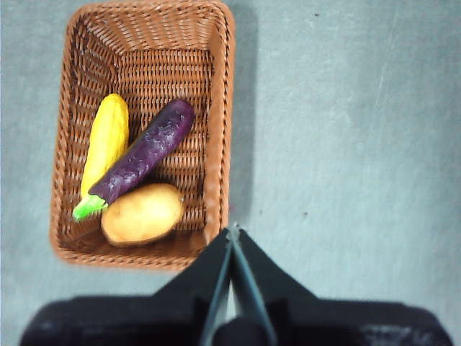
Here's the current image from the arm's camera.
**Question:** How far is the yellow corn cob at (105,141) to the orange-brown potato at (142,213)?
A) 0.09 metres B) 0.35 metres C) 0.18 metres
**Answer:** A

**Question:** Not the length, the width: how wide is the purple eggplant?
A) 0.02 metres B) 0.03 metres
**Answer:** B

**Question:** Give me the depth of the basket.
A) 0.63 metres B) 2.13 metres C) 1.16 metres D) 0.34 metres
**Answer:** D

